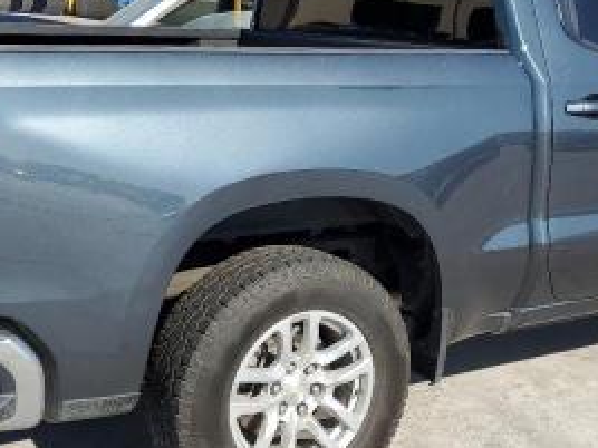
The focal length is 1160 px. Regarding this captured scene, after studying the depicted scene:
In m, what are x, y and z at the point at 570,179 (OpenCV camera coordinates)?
(0.93, -0.15, 3.91)

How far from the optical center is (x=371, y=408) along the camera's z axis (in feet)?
11.8

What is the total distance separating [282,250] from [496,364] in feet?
6.00

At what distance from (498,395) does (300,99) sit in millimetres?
1833

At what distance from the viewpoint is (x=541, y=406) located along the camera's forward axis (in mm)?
4503

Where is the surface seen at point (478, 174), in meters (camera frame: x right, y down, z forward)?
(0.58, -0.16, 3.70)

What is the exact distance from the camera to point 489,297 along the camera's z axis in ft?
12.8

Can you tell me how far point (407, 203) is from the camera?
11.8 feet

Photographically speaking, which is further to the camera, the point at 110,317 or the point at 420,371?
the point at 420,371

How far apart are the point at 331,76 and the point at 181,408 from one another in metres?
1.05

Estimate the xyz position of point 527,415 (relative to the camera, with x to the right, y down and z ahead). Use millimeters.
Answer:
(881, 741, 4420)

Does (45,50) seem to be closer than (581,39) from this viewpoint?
Yes

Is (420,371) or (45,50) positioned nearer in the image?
(45,50)

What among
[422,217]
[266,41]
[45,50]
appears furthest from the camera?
[266,41]

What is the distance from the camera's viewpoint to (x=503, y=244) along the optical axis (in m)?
3.82

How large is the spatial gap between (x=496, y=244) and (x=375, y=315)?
1.76ft

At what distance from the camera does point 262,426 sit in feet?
11.4

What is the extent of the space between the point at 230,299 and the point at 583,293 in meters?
1.47

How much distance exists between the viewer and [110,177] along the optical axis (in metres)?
3.09

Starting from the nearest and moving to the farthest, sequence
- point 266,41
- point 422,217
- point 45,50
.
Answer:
1. point 45,50
2. point 422,217
3. point 266,41

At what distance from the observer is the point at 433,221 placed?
3.66 m

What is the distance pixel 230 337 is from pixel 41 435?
139 cm

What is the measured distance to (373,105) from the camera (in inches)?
138
